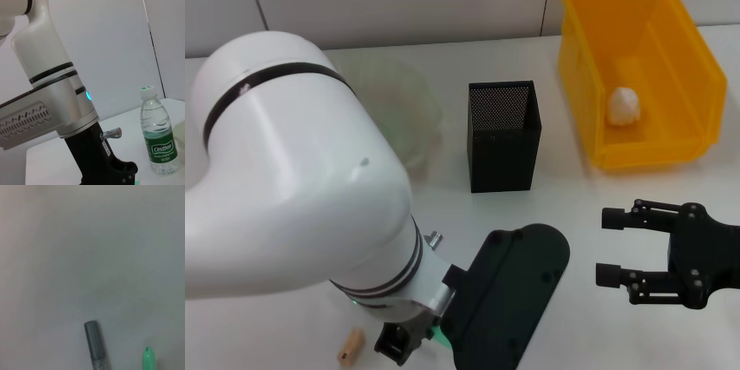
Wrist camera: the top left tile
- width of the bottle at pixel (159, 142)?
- 0.058 m
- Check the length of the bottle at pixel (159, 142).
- 0.179 m
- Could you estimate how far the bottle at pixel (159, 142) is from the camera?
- 0.450 m
